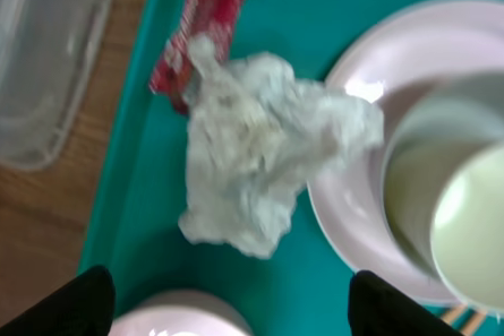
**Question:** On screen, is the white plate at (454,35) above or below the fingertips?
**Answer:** Above

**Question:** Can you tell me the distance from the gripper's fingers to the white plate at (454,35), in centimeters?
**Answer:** 21.2 cm

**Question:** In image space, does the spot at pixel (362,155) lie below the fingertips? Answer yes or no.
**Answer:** No

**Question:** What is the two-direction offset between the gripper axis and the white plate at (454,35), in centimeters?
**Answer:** 13.4 cm right, then 4.1 cm up

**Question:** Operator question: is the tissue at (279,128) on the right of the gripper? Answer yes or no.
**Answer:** Yes

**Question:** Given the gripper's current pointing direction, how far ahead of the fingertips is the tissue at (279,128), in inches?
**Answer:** 4.6 in

